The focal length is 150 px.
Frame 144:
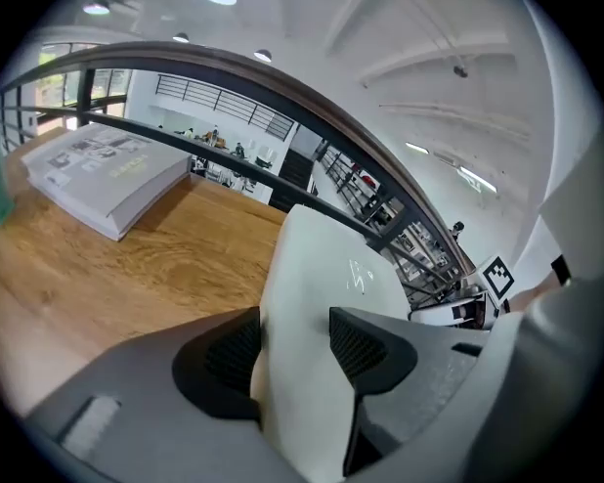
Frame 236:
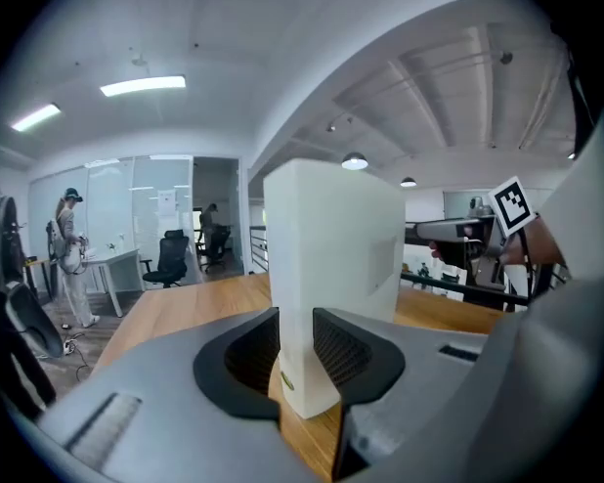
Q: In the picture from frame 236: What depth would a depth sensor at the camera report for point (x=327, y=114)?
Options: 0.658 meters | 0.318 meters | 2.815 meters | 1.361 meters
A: 2.815 meters
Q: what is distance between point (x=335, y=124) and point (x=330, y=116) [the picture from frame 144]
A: 0.020 meters
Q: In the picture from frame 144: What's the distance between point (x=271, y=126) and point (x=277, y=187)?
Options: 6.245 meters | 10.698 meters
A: 6.245 meters
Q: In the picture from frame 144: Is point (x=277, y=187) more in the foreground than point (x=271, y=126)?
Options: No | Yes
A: Yes
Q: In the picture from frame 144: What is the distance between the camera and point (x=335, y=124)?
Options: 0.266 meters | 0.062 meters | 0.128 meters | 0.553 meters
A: 0.266 meters
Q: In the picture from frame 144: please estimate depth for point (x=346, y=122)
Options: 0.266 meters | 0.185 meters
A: 0.266 meters
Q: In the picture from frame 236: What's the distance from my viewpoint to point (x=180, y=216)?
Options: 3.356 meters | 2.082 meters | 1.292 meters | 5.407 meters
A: 2.082 meters
